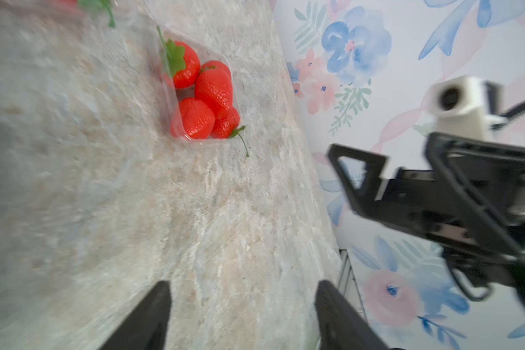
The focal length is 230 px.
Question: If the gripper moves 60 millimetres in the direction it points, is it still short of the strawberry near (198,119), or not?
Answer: Yes

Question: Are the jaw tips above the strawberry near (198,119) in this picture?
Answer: No

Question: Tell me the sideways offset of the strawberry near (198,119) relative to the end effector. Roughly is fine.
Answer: 4 centimetres left

